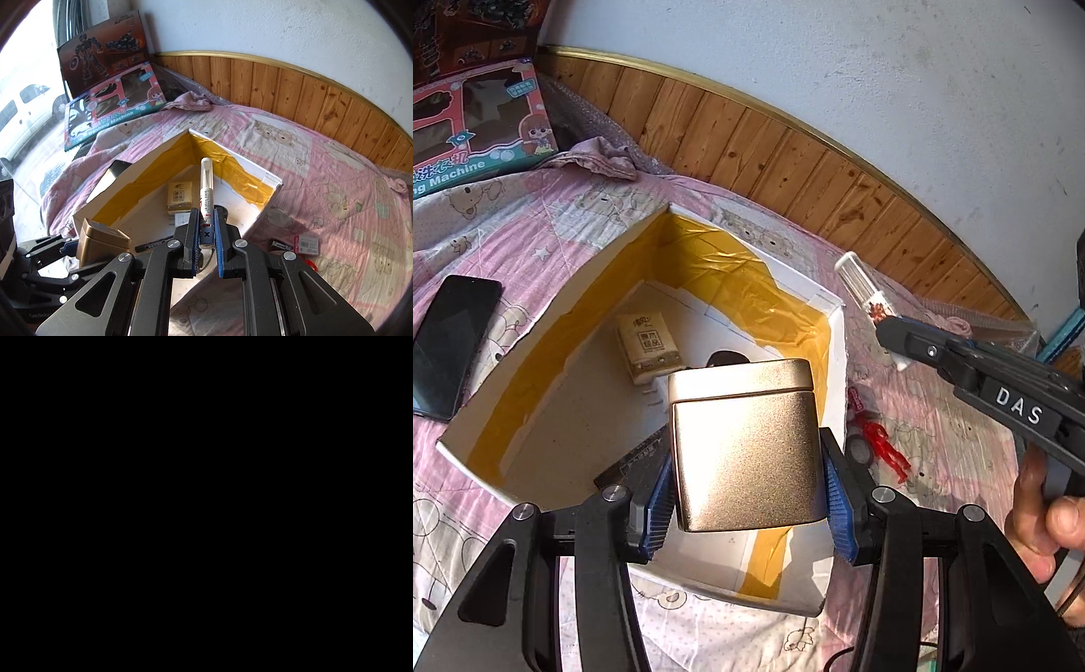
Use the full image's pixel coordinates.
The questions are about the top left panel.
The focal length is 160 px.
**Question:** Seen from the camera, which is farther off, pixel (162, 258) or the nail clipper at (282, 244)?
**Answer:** The nail clipper at (282, 244)

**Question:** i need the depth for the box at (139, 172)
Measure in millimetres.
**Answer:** About 300 mm

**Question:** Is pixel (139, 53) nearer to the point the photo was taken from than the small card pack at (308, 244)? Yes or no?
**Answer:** No

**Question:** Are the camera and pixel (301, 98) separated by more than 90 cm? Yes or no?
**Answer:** No

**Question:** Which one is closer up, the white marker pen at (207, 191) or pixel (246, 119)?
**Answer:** The white marker pen at (207, 191)

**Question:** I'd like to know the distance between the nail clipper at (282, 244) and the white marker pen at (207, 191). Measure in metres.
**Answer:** About 0.235 m

